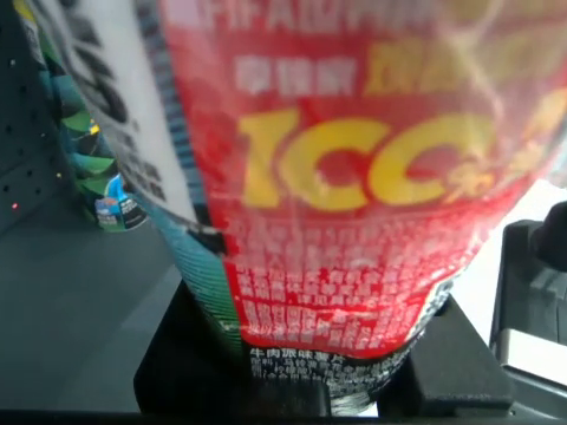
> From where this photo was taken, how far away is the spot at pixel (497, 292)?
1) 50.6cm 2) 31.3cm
1
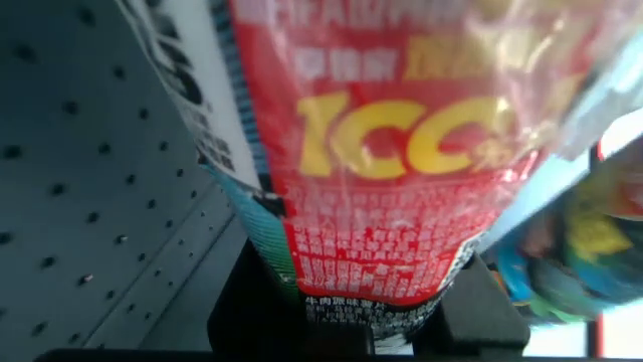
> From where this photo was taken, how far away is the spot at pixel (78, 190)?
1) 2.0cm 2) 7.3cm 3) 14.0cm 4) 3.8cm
3
